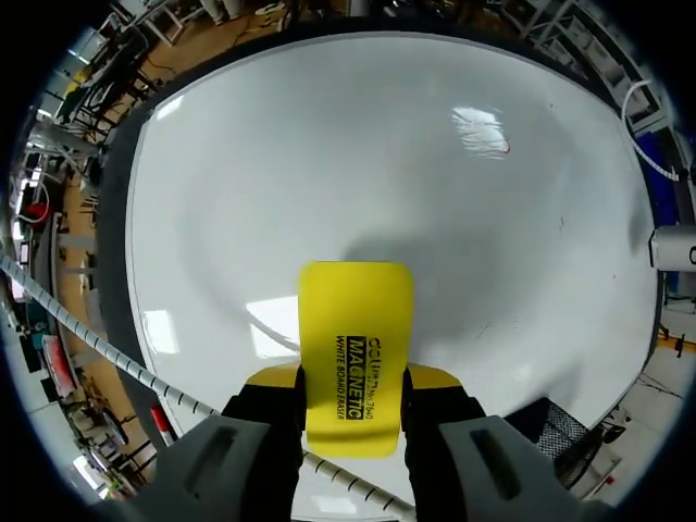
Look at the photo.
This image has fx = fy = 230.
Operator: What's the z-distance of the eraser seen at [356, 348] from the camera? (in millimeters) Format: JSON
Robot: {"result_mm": 89}
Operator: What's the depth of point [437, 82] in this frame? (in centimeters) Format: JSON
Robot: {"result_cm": 14.9}
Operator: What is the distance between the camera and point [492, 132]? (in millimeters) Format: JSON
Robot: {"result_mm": 147}
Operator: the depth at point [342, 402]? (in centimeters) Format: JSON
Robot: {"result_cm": 8.8}
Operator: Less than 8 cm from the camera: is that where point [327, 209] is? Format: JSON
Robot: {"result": false}
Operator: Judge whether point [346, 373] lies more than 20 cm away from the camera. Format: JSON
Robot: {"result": false}
